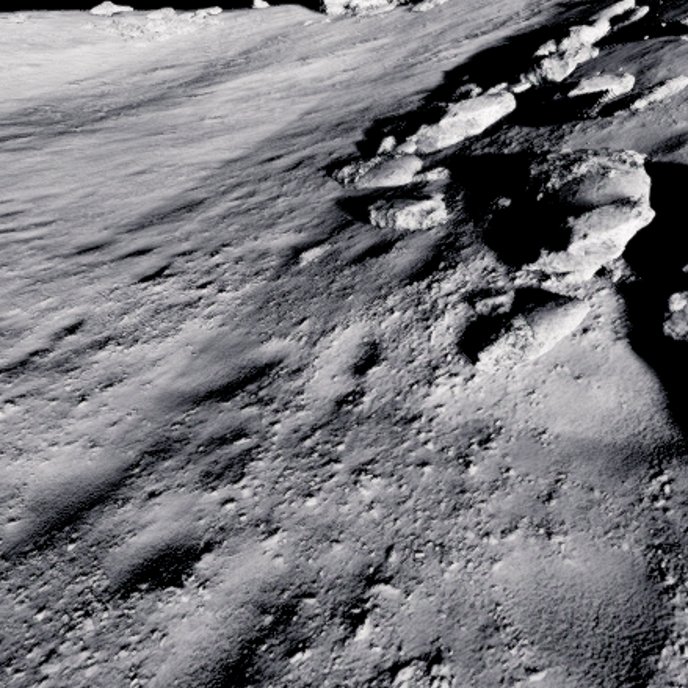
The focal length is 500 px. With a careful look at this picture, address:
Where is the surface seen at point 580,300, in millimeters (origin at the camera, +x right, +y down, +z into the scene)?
(2155, -401, 4318)

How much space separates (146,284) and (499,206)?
4967mm

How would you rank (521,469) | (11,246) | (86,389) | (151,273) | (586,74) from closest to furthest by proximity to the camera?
(521,469)
(86,389)
(151,273)
(586,74)
(11,246)

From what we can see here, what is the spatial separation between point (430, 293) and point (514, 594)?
3.05 meters

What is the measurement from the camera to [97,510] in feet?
14.6

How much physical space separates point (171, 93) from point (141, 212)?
1259 centimetres

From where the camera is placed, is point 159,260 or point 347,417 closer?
point 347,417

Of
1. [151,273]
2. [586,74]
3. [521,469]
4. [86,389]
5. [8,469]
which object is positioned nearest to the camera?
[521,469]

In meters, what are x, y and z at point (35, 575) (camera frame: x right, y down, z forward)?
(-2.20, 1.66, 4.06)

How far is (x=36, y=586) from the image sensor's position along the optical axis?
397 centimetres

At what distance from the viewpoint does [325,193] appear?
883 cm

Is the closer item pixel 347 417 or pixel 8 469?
pixel 347 417

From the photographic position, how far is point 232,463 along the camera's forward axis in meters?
4.49

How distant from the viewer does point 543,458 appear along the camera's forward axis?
3695mm

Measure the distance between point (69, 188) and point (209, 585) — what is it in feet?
36.2

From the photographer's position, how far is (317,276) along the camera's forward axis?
6.47m

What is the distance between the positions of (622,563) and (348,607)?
169cm

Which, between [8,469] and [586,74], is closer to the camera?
[8,469]

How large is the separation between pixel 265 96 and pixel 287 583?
16.6 meters

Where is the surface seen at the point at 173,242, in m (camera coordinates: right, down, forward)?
(-2.74, -1.69, 8.46)

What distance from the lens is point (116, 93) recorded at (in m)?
21.6

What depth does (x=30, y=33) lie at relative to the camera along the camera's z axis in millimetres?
29002

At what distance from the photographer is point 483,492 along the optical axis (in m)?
3.60
